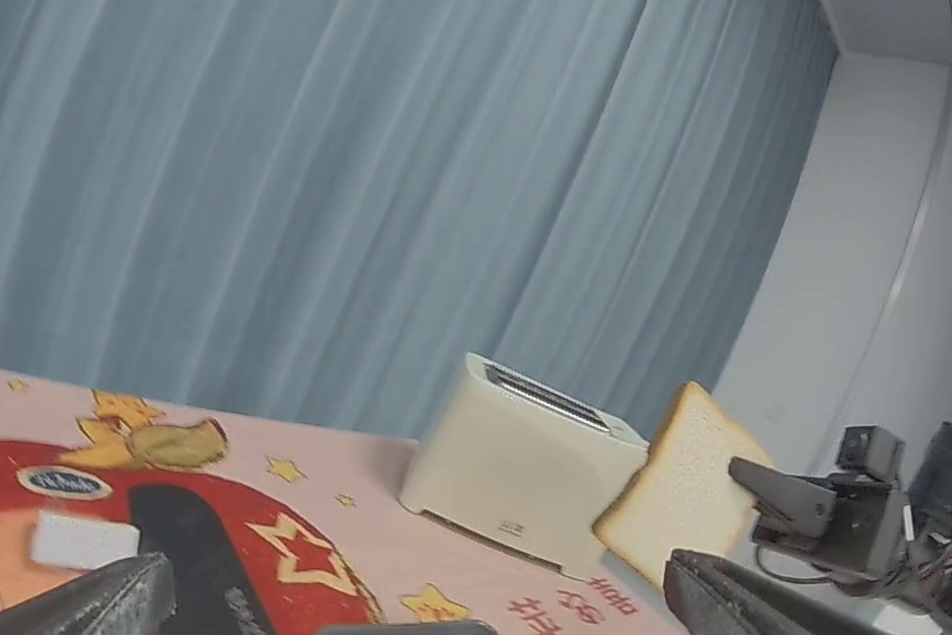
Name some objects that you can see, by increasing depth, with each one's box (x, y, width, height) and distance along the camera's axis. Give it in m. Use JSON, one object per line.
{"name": "white rectangular block", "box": [30, 510, 110, 61], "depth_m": 0.255}
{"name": "white toaster", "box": [399, 353, 249, 226], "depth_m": 0.504}

